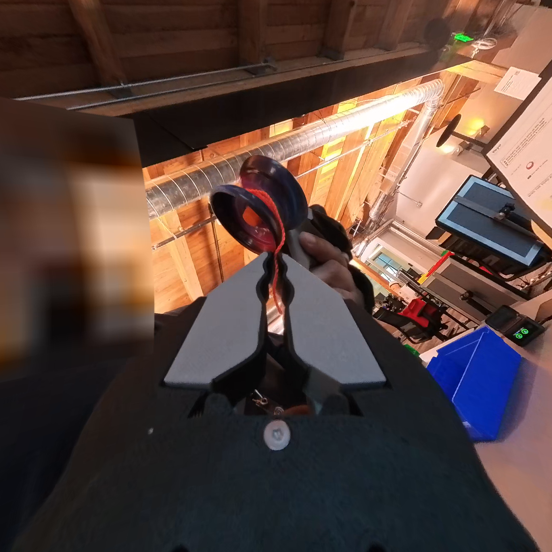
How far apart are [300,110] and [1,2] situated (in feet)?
5.59

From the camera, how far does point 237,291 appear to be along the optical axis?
0.10 metres

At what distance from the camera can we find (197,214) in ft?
9.99

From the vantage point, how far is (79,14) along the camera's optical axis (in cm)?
133.8

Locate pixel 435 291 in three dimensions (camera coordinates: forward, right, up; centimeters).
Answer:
(113.6, 78.1, -7.8)

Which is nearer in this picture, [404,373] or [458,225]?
[404,373]

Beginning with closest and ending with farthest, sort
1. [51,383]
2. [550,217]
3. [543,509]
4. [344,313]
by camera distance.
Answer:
[344,313], [51,383], [543,509], [550,217]

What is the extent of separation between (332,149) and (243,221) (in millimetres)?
4732

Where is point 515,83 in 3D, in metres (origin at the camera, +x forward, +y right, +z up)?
(3.318, 3.429, 2.761)

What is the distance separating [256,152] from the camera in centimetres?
209.9

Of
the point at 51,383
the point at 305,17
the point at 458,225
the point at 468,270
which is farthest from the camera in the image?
the point at 305,17

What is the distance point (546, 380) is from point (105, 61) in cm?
248.2

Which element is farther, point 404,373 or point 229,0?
point 229,0

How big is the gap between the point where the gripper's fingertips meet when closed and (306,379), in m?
0.10

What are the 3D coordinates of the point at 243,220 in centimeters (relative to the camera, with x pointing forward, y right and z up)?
(16.2, -2.3, 3.9)

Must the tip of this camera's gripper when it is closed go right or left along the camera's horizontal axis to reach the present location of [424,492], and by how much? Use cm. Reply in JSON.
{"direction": "right", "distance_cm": 2.7}

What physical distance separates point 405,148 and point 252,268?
6.18m

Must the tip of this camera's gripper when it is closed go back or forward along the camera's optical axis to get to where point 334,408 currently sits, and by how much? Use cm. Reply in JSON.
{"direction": "back", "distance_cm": 9.5}

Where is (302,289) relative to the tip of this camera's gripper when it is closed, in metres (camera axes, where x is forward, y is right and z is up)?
(-0.052, 0.012, -0.020)

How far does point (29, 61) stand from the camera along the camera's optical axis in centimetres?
137.9

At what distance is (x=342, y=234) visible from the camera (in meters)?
0.22

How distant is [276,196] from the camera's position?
0.15 metres

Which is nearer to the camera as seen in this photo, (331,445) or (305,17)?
(331,445)

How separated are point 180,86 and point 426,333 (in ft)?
11.63

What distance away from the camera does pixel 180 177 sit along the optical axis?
176.0 centimetres

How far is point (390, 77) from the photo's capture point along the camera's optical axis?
2.53 metres

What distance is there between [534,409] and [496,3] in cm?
771.8
